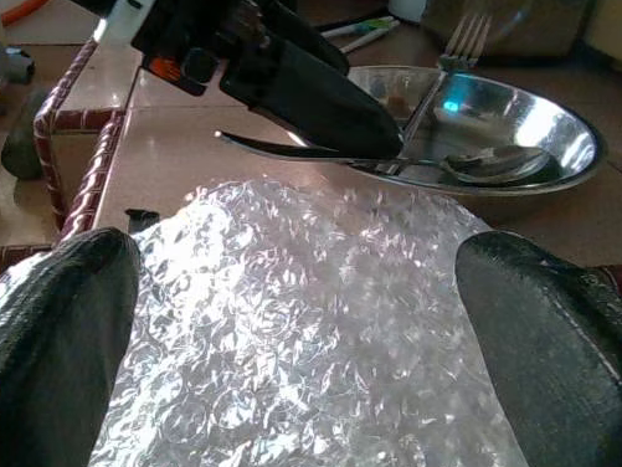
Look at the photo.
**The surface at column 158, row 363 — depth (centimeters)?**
It's roughly 13 cm from the lens.

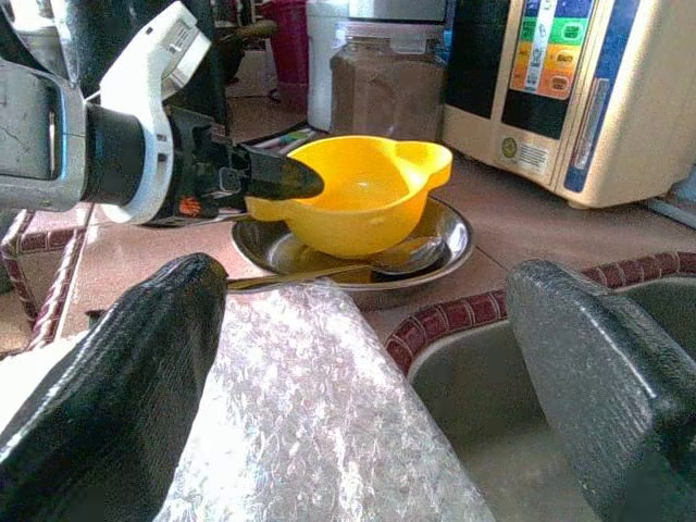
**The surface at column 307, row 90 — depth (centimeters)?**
It's roughly 68 cm from the lens.

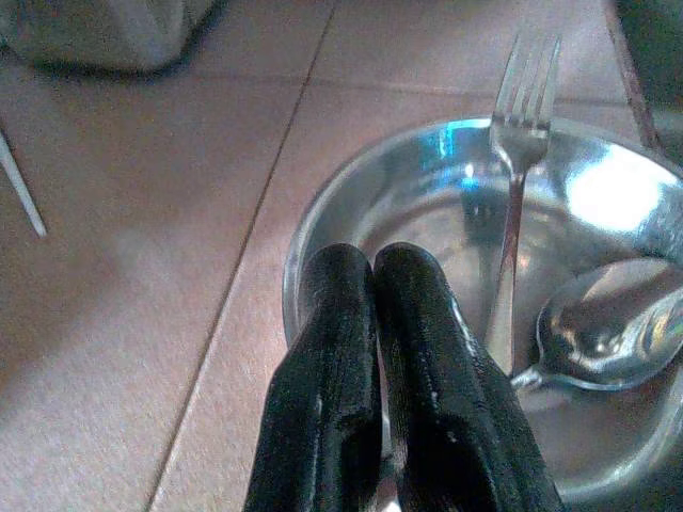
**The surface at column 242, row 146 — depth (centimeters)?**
It's roughly 24 cm from the lens.

